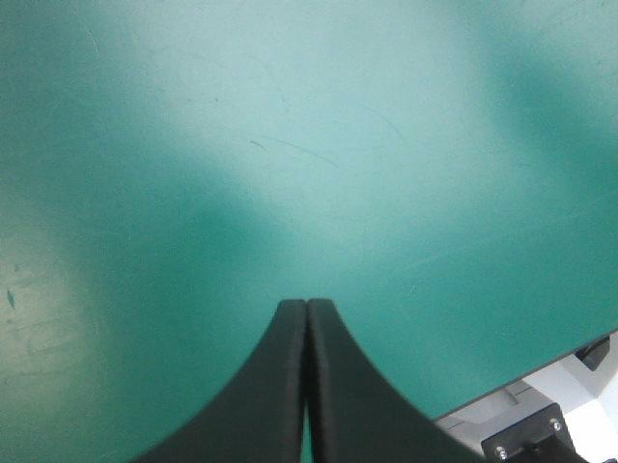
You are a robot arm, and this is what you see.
Is it the case that the spot at pixel (483, 169) lies farther from the camera than the spot at pixel (243, 394)? True or false? -> True
What's the depth to the spot at pixel (298, 24) in metres? Digits only. -> 0.264
How far does the spot at pixel (546, 219) lie from the point of view of this shot in metres? Digits only. -> 0.304
How far from the camera would you say the spot at pixel (432, 382) is in metres? Digits only. -> 0.293
Guess how far the spot at pixel (327, 294) is from the lens. Give it in metres. Digits only. -> 0.277
For this image, determine the depth of the spot at pixel (330, 125). Give it in metres. Digits only. -> 0.271
Kindly provide the distance between the spot at pixel (546, 219) and the spot at pixel (243, 394). Give it in metres. Digits only. -> 0.280
